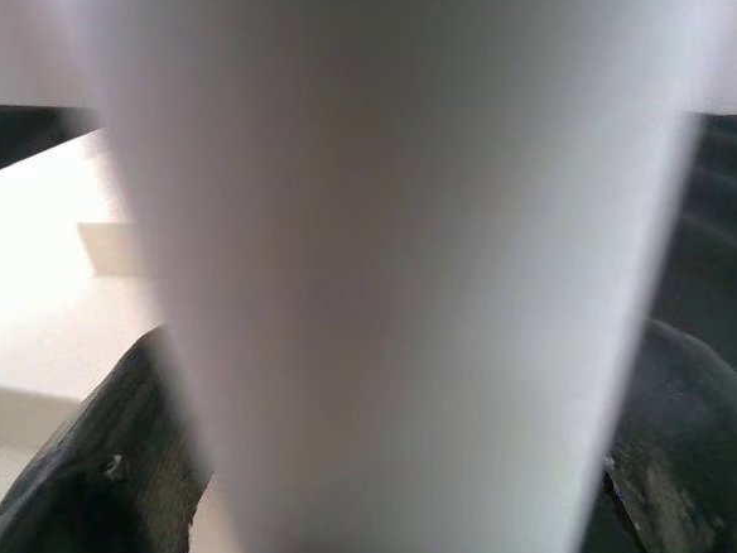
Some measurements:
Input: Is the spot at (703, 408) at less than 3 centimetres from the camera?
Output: Nope.
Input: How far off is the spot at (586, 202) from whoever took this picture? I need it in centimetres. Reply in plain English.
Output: Around 4.9 centimetres.
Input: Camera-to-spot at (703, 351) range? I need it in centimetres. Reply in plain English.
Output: I'd estimate 6.1 centimetres.
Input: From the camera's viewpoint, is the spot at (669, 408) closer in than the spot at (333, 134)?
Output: Nope.
